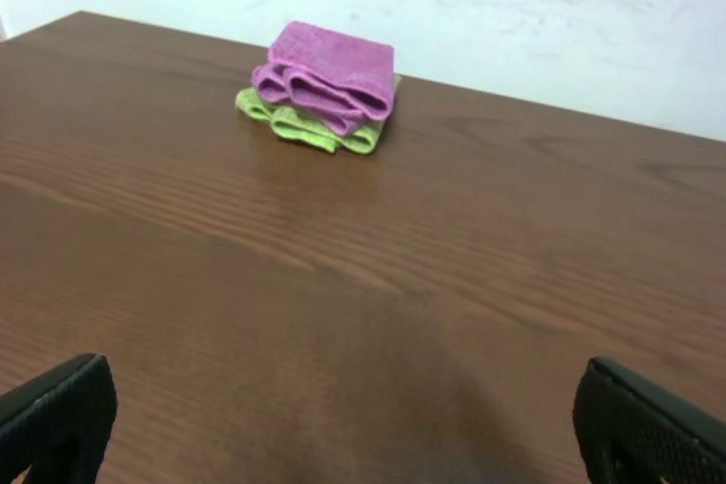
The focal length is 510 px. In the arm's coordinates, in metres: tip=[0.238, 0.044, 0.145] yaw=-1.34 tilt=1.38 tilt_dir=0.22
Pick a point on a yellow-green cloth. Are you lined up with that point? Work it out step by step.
Yellow-green cloth: at (294, 125)
Spot straight below the gripper: below the picture
Error right in the picture ~ -0.029 m
Error up in the picture ~ 0.340 m
Picture right, in the arm's axes = (cos(yaw), sin(yaw)) = (cos(-1.34), sin(-1.34)) = (0.229, -0.973)
Picture up, in the arm's axes = (-sin(yaw), cos(yaw)) = (0.973, 0.229)
Move = error right * picture right + error up * picture up = -0.029 * (0.229, -0.973) + 0.340 * (0.973, 0.229) = (0.324, 0.106) m
Target = tip + move = (0.238, 0.044) + (0.324, 0.106) = (0.562, 0.150) m
Distance to move = sqrt(0.324**2 + 0.106**2) = 0.341 m
Lined up (within 0.02 m)? 0.341 >= 0.02, so no
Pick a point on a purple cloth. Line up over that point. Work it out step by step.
Purple cloth: at (325, 73)
Spot straight below the gripper: below the picture
Error right in the picture ~ -0.007 m
Error up in the picture ~ 0.352 m
Picture right, in the arm's axes = (cos(yaw), sin(yaw)) = (cos(-1.34), sin(-1.34)) = (0.229, -0.973)
Picture up, in the arm's axes = (-sin(yaw), cos(yaw)) = (0.973, 0.229)
Move = error right * picture right + error up * picture up = -0.007 * (0.229, -0.973) + 0.352 * (0.973, 0.229) = (0.341, 0.087) m
Target = tip + move = (0.238, 0.044) + (0.341, 0.087) = (0.579, 0.131) m
Distance to move = sqrt(0.341**2 + 0.087**2) = 0.352 m
Already lined up (within 0.02 m)? 0.352 >= 0.02, so no
